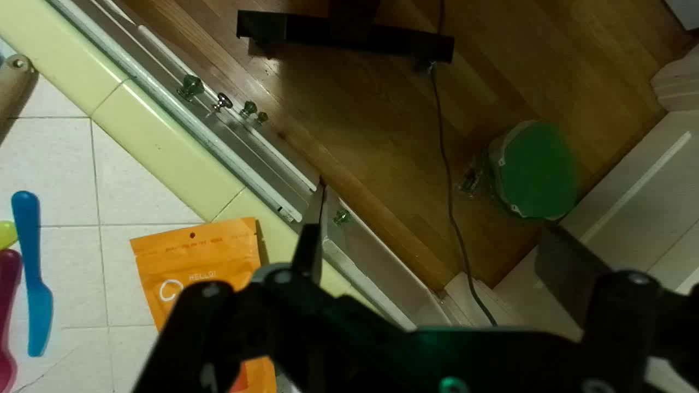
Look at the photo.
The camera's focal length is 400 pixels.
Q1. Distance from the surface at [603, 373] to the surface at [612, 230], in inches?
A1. About 51.8 inches, straight-line.

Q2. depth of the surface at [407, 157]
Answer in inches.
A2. 51.4 inches from the camera.

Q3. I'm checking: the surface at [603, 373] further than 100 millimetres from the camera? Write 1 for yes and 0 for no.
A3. 0

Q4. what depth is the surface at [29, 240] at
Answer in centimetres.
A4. 40.3 centimetres, roughly.

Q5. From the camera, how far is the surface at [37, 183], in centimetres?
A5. 39.9 centimetres from the camera.

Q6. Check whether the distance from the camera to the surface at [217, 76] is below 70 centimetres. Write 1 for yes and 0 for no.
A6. 0

